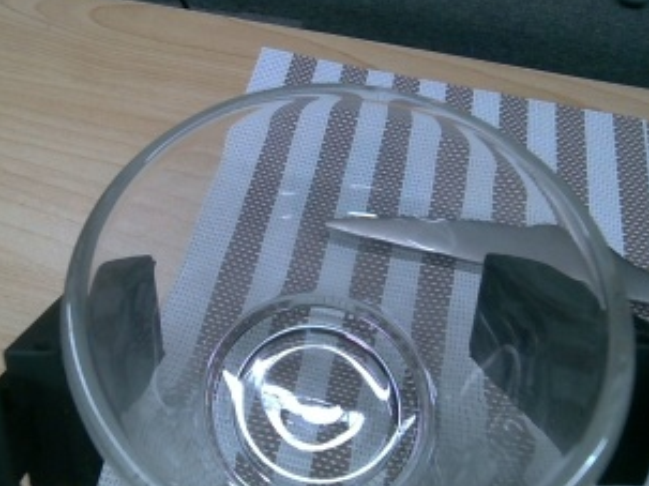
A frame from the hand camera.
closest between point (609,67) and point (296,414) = Point (296,414).
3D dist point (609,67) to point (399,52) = 49 inches.
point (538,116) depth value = 8 inches.
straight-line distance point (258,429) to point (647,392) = 3 inches.
